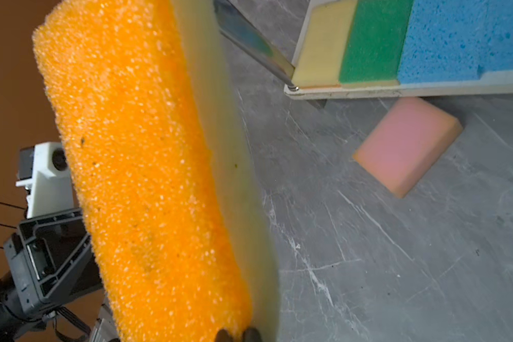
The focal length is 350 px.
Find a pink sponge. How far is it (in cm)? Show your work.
Position in the image: (416, 130)
Opposite edges: (382, 119), (433, 163)
Size in pixels = √((433 − 382)² + (163 − 119)²) = 67 px
True size ≈ 7.4 cm
Depth = focal length × true size ÷ size in pixels = 350 × 7.4 ÷ 67 = 38.7 cm
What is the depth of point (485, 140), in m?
0.368
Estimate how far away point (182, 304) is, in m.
0.100
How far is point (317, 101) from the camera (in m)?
0.534
